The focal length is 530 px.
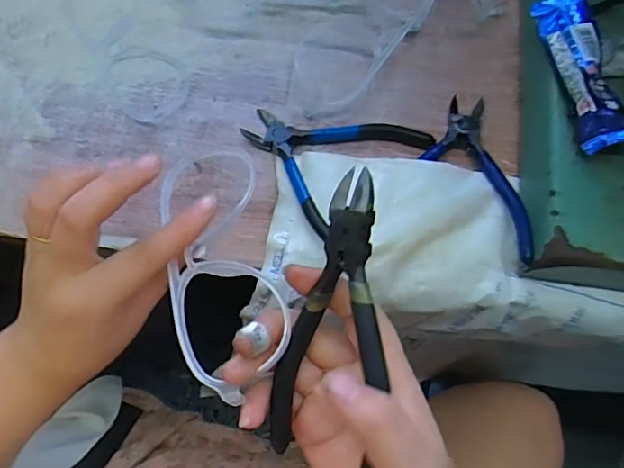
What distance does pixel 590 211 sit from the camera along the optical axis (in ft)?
1.116

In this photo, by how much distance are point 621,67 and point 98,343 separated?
0.363 m

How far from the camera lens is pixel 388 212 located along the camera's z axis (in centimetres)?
35.7

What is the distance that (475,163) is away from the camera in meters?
0.386

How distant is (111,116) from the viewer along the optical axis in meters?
0.363

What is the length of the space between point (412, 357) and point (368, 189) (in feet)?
1.387

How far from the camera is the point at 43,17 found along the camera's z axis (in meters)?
0.378

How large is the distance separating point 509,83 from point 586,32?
0.183ft

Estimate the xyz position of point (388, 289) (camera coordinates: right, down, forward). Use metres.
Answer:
(0.049, 0.037, 0.354)

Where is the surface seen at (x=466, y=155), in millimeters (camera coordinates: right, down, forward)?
(106, -53, 388)

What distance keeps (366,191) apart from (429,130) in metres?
0.192

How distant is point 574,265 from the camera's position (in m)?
0.343

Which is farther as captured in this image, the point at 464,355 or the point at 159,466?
the point at 464,355

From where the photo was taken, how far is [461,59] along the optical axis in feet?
1.357

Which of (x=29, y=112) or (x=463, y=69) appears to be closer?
(x=29, y=112)

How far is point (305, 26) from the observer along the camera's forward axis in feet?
1.334

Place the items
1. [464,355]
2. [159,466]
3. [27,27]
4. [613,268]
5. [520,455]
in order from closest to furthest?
[613,268], [27,27], [159,466], [520,455], [464,355]

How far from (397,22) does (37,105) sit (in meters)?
0.260

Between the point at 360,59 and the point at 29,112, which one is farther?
the point at 360,59

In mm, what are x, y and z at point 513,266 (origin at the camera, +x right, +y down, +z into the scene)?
(131, 23, 364)

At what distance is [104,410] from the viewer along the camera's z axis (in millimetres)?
455

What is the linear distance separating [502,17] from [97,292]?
0.356 metres

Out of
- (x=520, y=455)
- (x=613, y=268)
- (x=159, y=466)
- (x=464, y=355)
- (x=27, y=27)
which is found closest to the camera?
(x=613, y=268)
